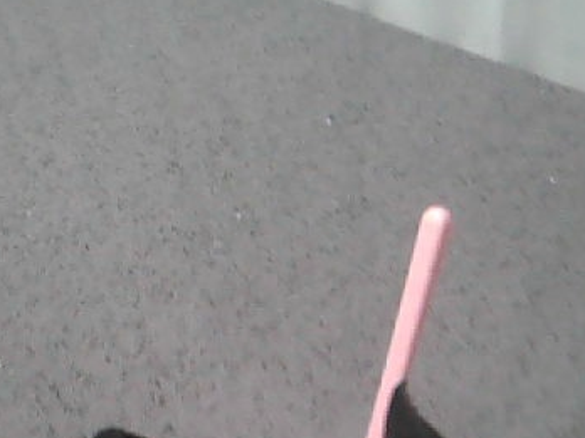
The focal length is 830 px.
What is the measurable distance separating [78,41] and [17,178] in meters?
0.192

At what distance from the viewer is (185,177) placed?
584mm

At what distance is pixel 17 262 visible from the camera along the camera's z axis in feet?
1.731

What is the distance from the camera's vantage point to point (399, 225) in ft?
1.751

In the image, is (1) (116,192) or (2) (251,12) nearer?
(1) (116,192)

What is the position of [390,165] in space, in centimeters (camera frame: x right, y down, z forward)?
(6.8, -3.7, 58.0)

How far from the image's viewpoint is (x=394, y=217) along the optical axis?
541mm

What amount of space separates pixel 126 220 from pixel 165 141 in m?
0.088

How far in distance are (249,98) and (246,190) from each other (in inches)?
4.40

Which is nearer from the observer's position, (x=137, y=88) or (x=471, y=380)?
(x=471, y=380)

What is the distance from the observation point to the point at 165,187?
0.575 metres

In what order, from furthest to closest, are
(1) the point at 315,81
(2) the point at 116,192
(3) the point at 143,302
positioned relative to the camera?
(1) the point at 315,81, (2) the point at 116,192, (3) the point at 143,302

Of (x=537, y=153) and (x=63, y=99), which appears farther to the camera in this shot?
(x=63, y=99)

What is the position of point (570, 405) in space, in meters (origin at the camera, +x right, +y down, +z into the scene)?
(0.141, 0.095, 0.428)

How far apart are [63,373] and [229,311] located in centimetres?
10.2

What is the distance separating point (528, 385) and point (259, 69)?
1.163 feet

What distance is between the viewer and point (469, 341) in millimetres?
462

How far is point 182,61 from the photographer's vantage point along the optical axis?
699 mm

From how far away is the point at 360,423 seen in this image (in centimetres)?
42.5

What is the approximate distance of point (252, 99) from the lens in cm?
64.9

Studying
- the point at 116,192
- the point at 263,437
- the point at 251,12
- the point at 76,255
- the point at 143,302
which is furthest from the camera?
the point at 251,12

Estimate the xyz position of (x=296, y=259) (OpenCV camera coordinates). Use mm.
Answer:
(3, 25, 517)

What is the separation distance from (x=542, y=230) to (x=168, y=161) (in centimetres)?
25.9
